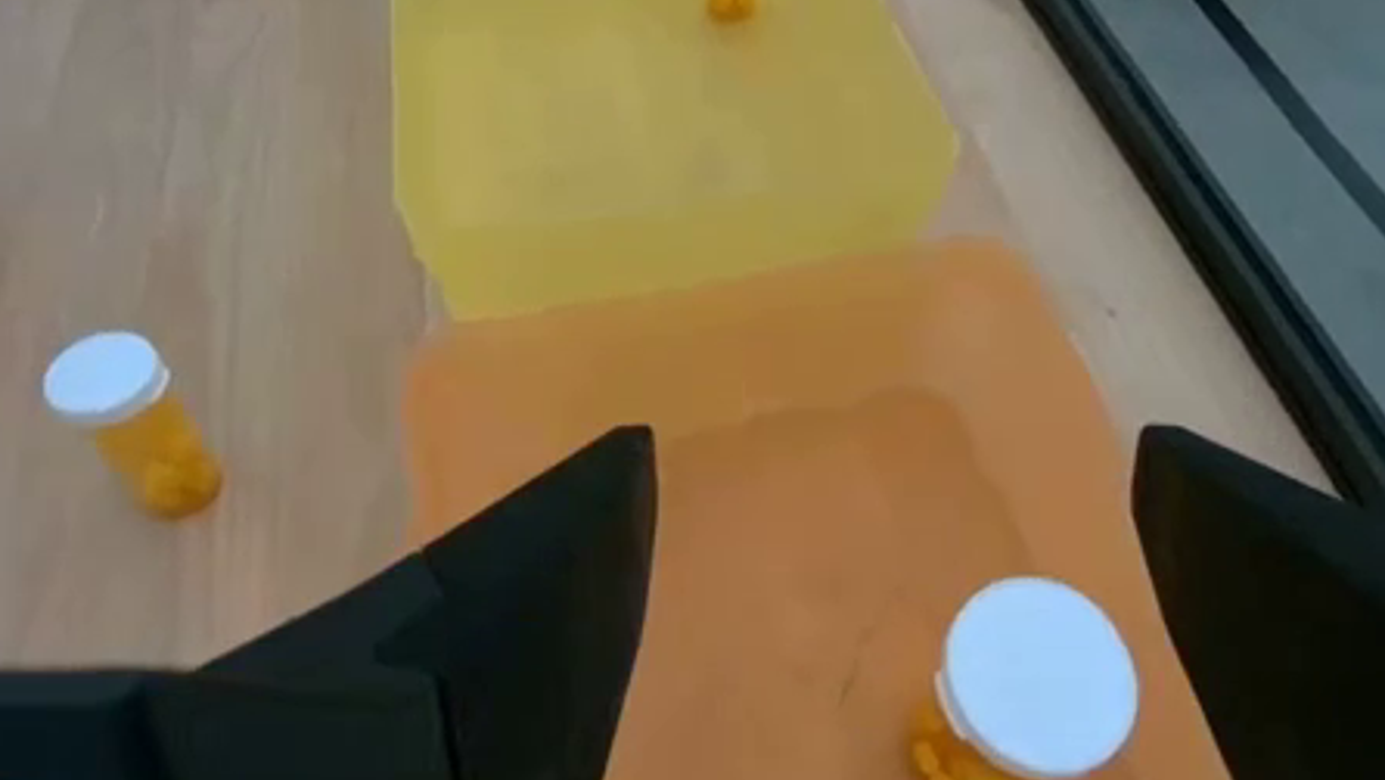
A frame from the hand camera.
Q: If this photo were rotated 90 degrees counterclockwise, would the white cap at pixel (1035, 679) end up above or below the bottle at pixel (104, 383)?
A: above
Q: Turn the photo upside down with a half-turn. Is the bottle at pixel (104, 383) then to the left or right of the white cap at pixel (1035, 679)?
A: right
